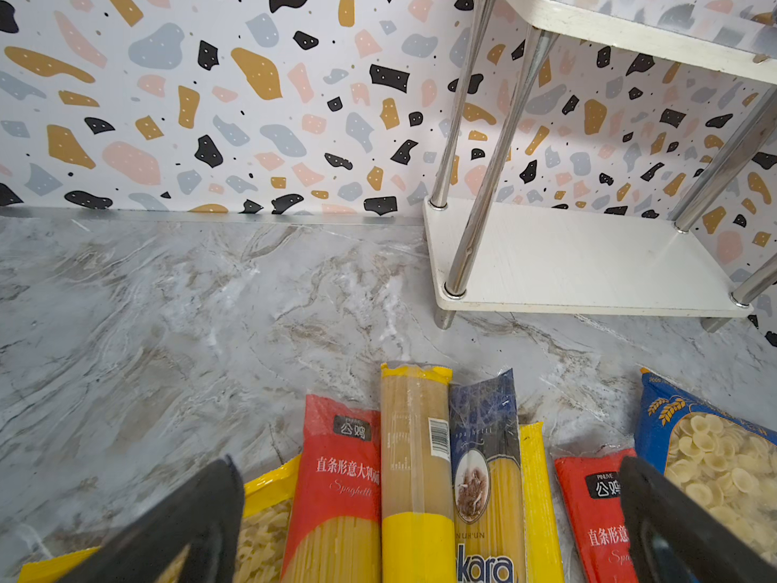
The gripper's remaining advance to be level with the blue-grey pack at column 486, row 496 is 13.7 centimeters.
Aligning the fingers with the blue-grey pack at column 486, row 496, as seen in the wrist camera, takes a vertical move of 20.6 centimeters down.
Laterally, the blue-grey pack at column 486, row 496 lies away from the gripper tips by 4.2 centimeters to the right.
